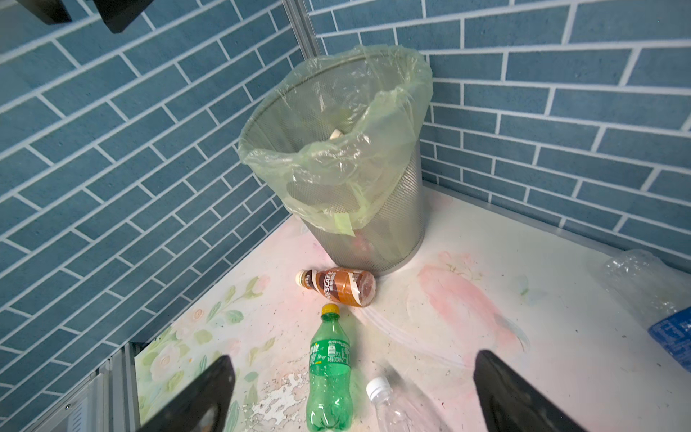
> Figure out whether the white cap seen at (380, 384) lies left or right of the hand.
right
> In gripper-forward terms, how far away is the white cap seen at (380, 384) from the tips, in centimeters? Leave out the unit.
14.3
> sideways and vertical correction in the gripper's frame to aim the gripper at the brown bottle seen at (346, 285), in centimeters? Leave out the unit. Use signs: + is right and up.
-0.4, -18.0
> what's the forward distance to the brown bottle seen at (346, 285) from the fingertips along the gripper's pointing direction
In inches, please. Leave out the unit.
10.3
